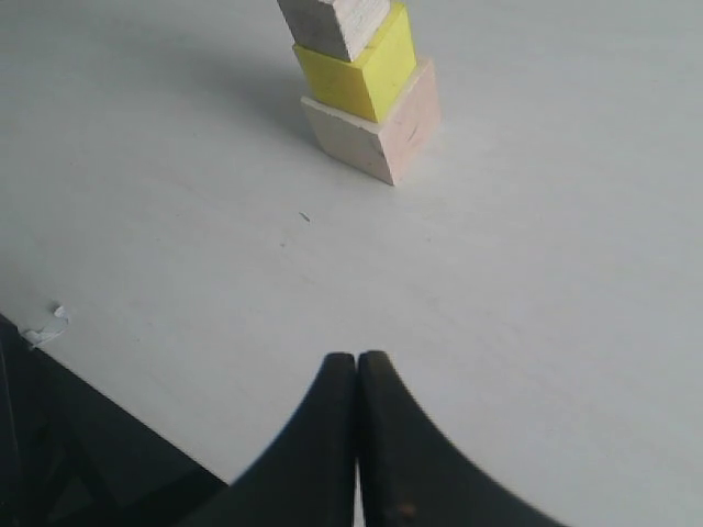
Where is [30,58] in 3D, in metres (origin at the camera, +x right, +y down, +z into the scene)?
(-0.395, -0.227, 0.676)

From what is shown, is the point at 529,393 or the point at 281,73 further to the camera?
the point at 281,73

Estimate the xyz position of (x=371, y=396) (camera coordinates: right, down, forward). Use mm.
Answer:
(4, 27, 95)

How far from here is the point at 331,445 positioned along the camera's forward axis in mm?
80

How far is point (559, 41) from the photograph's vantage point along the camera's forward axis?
50.1 cm

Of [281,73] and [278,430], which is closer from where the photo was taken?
[278,430]

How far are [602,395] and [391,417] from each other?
335mm

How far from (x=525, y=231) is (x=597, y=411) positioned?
0.142 m

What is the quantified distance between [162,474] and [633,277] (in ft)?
1.330

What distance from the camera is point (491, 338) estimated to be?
404mm

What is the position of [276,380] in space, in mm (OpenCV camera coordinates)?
(-58, 110, 431)

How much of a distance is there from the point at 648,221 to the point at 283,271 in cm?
29.2

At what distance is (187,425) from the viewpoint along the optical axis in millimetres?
434

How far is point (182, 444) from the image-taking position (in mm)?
429

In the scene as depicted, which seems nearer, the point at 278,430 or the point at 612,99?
the point at 278,430

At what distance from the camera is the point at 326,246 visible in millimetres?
470

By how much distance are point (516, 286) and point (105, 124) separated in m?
0.463

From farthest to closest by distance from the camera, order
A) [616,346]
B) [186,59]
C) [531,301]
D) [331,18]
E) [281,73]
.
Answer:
[186,59], [281,73], [531,301], [616,346], [331,18]

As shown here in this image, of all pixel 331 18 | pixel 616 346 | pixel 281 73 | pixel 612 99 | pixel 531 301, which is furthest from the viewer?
pixel 281 73

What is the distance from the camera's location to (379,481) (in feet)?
0.242

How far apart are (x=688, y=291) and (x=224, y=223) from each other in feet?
1.244

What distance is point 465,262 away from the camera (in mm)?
434

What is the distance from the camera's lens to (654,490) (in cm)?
34.1
